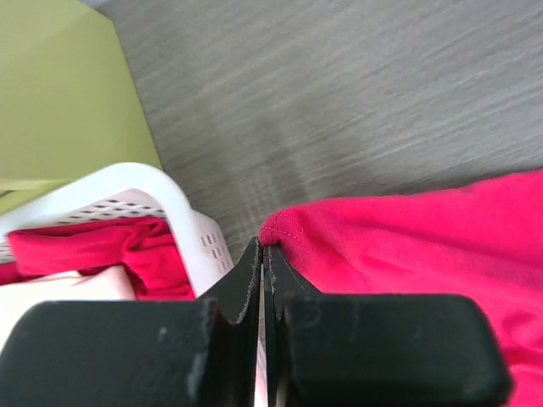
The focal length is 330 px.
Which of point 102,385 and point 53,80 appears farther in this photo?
point 53,80

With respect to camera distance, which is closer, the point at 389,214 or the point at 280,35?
the point at 389,214

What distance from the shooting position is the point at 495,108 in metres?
0.21

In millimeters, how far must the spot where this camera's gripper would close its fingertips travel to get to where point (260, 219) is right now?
115

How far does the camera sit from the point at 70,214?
196 millimetres

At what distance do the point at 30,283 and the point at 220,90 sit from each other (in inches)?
7.71

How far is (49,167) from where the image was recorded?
183mm

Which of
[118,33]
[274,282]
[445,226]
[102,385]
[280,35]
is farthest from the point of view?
[118,33]

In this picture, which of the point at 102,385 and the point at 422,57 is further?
the point at 422,57

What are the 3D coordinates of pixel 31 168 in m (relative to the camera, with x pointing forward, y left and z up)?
(0.172, 0.126, 0.019)

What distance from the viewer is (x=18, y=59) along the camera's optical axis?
0.613 ft

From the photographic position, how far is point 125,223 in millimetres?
221

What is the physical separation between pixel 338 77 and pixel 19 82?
0.20m

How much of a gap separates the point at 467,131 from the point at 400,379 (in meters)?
0.23

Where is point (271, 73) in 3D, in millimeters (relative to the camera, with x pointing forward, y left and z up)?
(253, 0, 101)

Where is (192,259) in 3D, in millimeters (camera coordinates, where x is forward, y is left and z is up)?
(164, 40, -27)

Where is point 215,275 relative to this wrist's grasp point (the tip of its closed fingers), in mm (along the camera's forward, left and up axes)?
(14, 25, -16)

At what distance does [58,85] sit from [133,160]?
67mm

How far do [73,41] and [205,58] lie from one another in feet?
0.31

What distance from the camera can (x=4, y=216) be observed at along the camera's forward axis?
19.6 centimetres

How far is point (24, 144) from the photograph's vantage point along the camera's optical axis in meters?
0.17

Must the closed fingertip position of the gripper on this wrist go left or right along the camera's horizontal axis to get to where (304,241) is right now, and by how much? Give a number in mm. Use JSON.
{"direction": "right", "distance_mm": 21}

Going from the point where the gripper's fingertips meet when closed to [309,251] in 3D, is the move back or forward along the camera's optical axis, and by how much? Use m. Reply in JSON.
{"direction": "forward", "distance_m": 0.039}

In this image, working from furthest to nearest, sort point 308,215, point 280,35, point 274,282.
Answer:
1. point 280,35
2. point 308,215
3. point 274,282

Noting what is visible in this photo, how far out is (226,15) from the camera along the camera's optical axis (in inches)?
10.23

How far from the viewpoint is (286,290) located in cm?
8.9

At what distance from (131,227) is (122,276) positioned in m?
0.05
